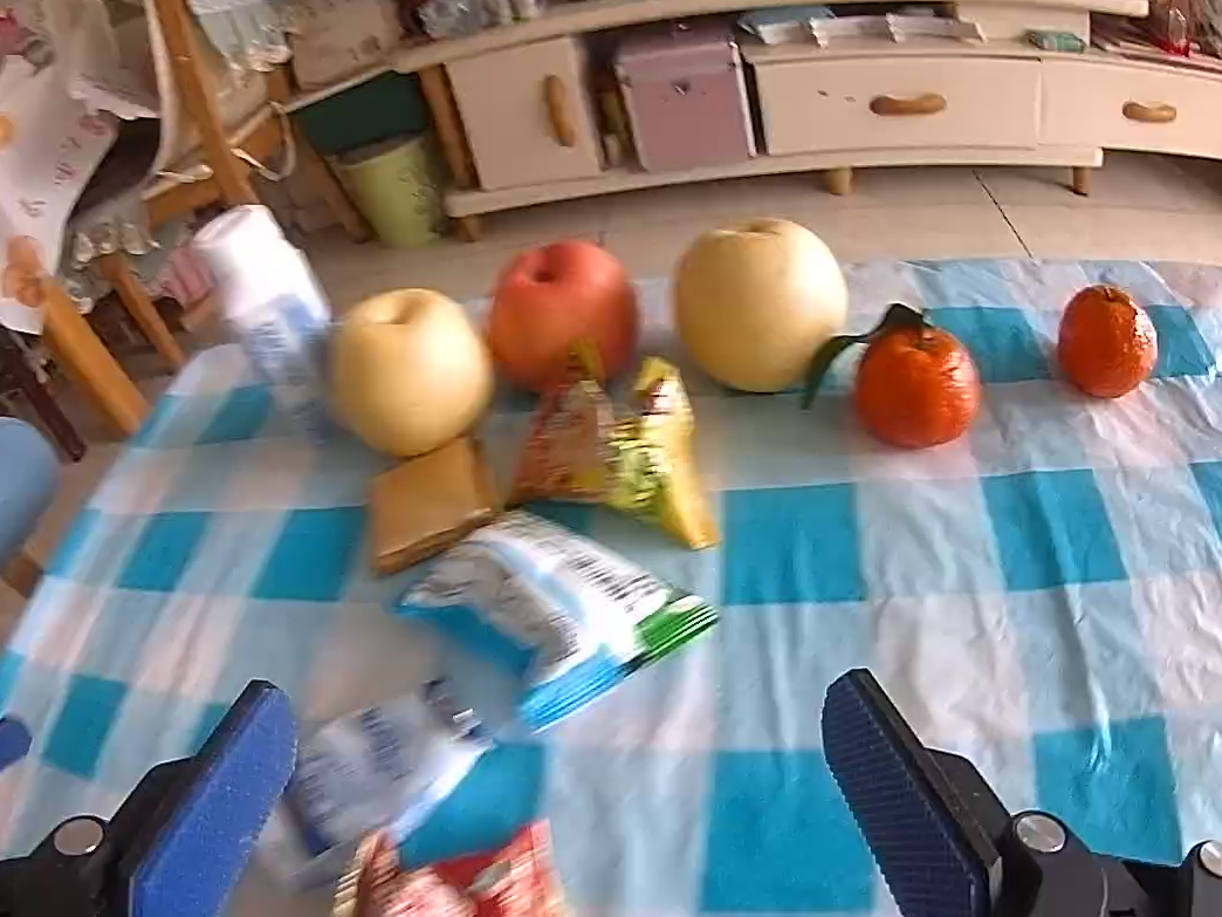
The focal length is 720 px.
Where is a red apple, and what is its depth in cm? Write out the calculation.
Pixel: (561, 316)
Endpoints: (483, 327), (637, 302)
Size in pixels = sqrt((637 - 483)**2 + (327 - 302)**2) = 156 px
Physical size ~ 7.4 cm
Distance from the camera = focal length * physical size / size in pixels = 720 * 7.4 / 156 = 34.2 cm
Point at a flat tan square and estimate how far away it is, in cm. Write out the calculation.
Pixel: (434, 504)
Endpoints: (369, 527), (492, 476)
Size in pixels = sqrt((492 - 369)**2 + (527 - 476)**2) = 133 px
Physical size ~ 6.2 cm
Distance from the camera = focal length * physical size / size in pixels = 720 * 6.2 / 133 = 33.6 cm
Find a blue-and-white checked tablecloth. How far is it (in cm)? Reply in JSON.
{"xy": [976, 686], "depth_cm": 20.7}
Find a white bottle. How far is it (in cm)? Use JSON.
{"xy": [268, 312], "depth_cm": 32.4}
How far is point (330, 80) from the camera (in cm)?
127.3
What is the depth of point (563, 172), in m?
1.283
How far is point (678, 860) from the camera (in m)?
0.202
